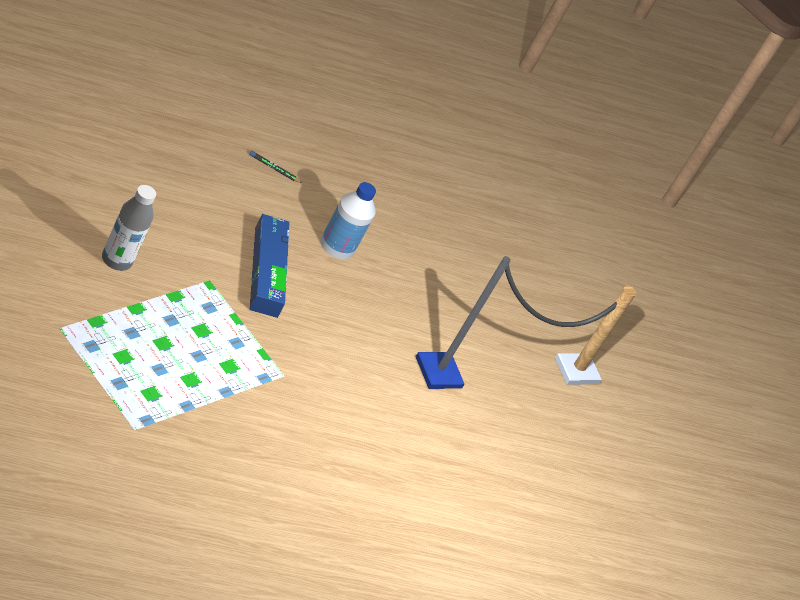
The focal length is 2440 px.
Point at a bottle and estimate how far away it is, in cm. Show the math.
Location: (130, 230)
Edge pixels: (116, 220), (145, 233)
Apparent size = √((145 − 116)² + (233 − 220)²) = 32 px
Actual size ≈ 4.9 cm
Distance = focal length × actual size ÷ apparent size = 2440 × 4.9 ÷ 32 = 373.6 cm
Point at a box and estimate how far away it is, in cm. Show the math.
Location: (269, 266)
Edge pixels: (253, 264), (286, 267)
Apparent size = √((286 − 253)² + (267 − 264)²) = 33 px
Actual size ≈ 5.4 cm
Distance = focal length × actual size ÷ apparent size = 2440 × 5.4 ÷ 33 = 399.3 cm
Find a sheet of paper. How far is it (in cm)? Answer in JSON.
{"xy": [171, 354], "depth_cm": 375.3}
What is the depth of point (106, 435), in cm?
359.4
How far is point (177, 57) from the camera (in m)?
4.229
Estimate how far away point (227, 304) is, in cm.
387.2
